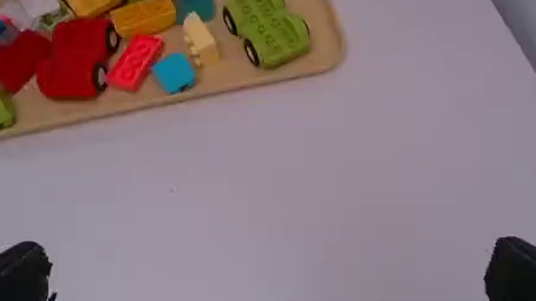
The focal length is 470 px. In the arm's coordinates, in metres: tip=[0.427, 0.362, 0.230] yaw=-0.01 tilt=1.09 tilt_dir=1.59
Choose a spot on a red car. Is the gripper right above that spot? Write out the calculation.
Red car: pixel (72, 73)
Going straight down, the gripper lands: below the image
Error right in the image: about -0.204 m
Error up in the image: about 0.251 m
Image right, in the arm's axes = (cos(yaw), sin(yaw)) = (cos(-0.01), sin(-0.01)) = (1.000, -0.010)
Image up, in the arm's axes = (-sin(yaw), cos(yaw)) = (0.010, 1.000)
Move = error right * image right + error up * image up = -0.204 * (1.000, -0.010) + 0.251 * (0.010, 1.000) = (-0.201, 0.253) m
Target = tip + move = (0.427, 0.362) + (-0.201, 0.253) = (0.226, 0.615) m
Distance to move = sqrt((-0.201)^2 + 0.253^2) = 0.323 m
Lined up (within 0.02 m)? 0.323 >= 0.02, so no
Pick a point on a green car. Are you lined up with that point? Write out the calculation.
Green car: pixel (274, 34)
Going straight down, the gripper lands: below the image
Error right in the image: about -0.010 m
Error up in the image: about 0.288 m
Image right, in the arm's axes = (cos(yaw), sin(yaw)) = (cos(-0.01), sin(-0.01)) = (1.000, -0.010)
Image up, in the arm's axes = (-sin(yaw), cos(yaw)) = (0.010, 1.000)
Move = error right * image right + error up * image up = -0.010 * (1.000, -0.010) + 0.288 * (0.010, 1.000) = (-0.007, 0.288) m
Target = tip + move = (0.427, 0.362) + (-0.007, 0.288) = (0.420, 0.650) m
Distance to move = sqrt((-0.007)^2 + 0.288^2) = 0.288 m
Lined up (within 0.02 m)? 0.288 >= 0.02, so no
